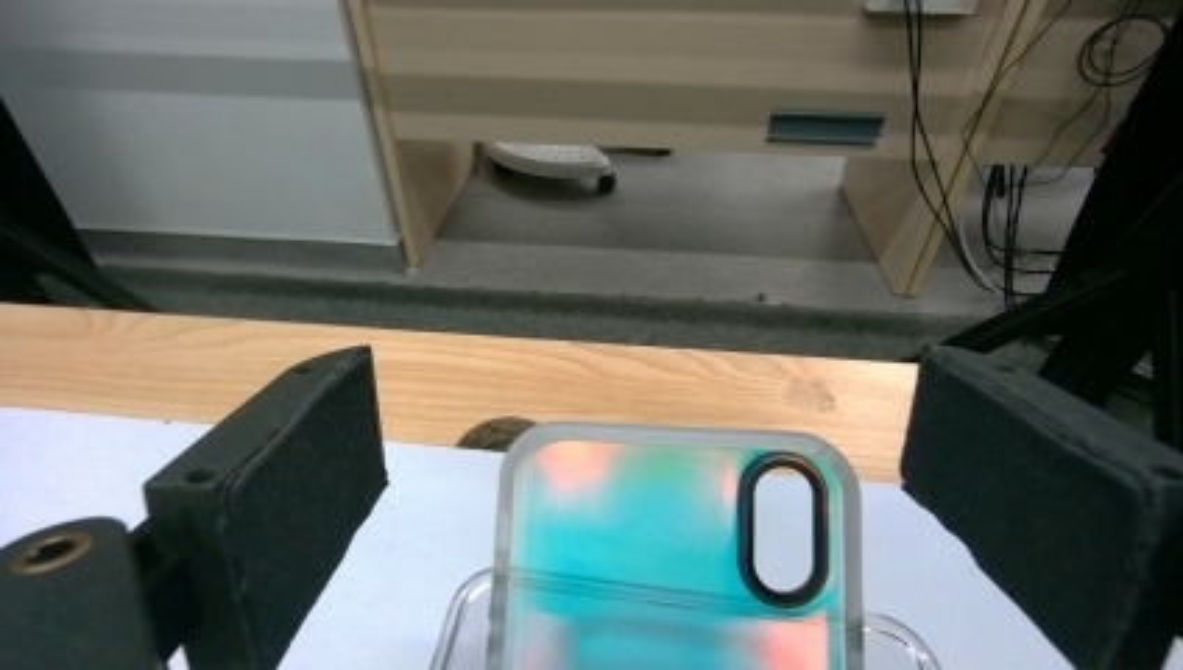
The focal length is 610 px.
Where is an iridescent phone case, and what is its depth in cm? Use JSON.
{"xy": [629, 584], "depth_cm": 12.9}
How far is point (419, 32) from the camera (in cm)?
115.4
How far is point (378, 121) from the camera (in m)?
1.264
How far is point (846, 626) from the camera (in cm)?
12.4
